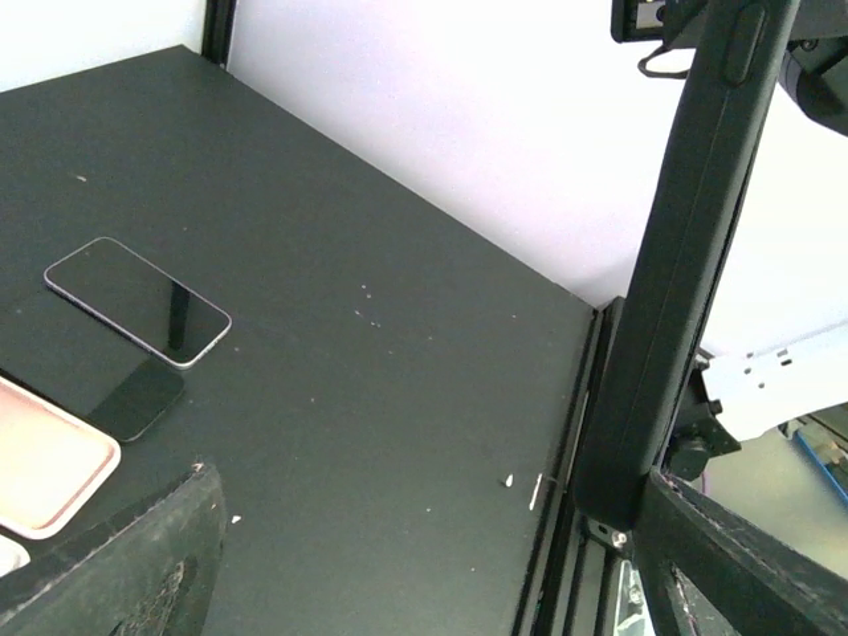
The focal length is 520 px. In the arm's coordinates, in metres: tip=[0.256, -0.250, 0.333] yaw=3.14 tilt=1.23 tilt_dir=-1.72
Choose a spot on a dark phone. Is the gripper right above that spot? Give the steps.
Dark phone: pixel (66, 357)
Where the gripper would land: below the image
Gap right in the image ≈ -0.183 m
Gap up in the image ≈ 0.211 m
Image right, in the arm's axes = (cos(yaw), sin(yaw)) = (cos(3.14), sin(3.14)) = (-1.000, 0.002)
Image up, in the arm's axes = (-sin(yaw), cos(yaw)) = (-0.002, -1.000)
Move = gap right × image right + gap up × image up = -0.183 × (-1.000, 0.002) + 0.211 × (-0.002, -1.000) = (0.183, -0.211) m
New position = tip + move = (0.256, -0.250) + (0.183, -0.211) = (0.439, -0.461) m
Length of the move = √(0.183² + (-0.211)²) = 0.279 m
Lined up (within 0.02 m)? 0.279 ≥ 0.02, so no
